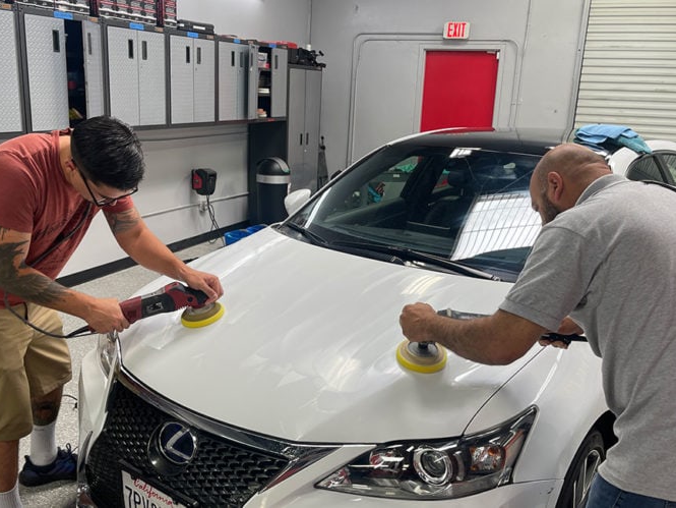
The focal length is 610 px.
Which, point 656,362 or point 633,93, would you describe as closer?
point 656,362

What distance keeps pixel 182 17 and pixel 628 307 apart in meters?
5.69

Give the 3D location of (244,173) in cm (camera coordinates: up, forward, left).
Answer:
(95, 720, 111)

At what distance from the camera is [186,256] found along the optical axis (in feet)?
20.0

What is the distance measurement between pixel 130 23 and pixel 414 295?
3803 millimetres

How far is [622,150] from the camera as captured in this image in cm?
265

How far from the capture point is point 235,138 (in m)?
6.92

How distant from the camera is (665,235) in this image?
46.4 inches

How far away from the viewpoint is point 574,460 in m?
1.59

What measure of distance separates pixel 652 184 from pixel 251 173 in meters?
6.19

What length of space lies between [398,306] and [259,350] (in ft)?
1.54

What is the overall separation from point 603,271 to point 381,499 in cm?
70

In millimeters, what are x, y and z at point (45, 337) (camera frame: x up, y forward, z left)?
(-302, 2192, 1062)

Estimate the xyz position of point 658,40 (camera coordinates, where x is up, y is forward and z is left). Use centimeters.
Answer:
(236, 679, -354)

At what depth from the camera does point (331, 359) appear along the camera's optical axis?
168cm

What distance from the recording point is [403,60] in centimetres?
795

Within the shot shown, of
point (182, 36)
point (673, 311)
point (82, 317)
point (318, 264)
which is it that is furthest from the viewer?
point (182, 36)

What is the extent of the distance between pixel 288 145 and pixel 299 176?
1.65 feet

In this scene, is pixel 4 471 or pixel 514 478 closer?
pixel 514 478

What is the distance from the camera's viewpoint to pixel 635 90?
7008mm

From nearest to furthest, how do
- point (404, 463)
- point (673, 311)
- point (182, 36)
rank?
point (673, 311), point (404, 463), point (182, 36)

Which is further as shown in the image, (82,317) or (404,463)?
(82,317)

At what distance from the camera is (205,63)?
18.5 feet
